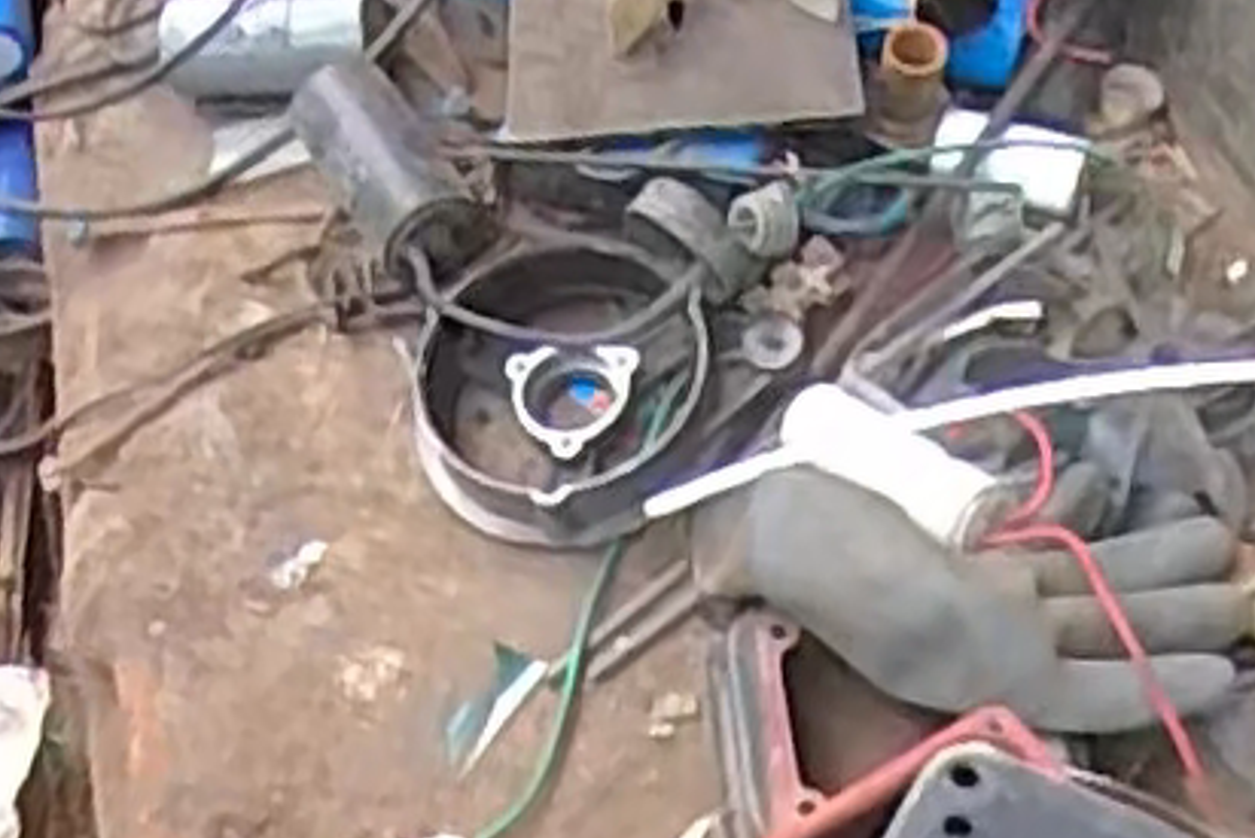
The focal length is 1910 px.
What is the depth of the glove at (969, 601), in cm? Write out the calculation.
Endpoints: (693, 570), (1251, 635)
Real span ~ 19.2 cm
Span in pixels = sqrt((1251 - 693)**2 + (635 - 570)**2) = 562 px
Distance = focal length * real span / span in pixels = 1910 * 19.2 / 562 = 65.3 cm
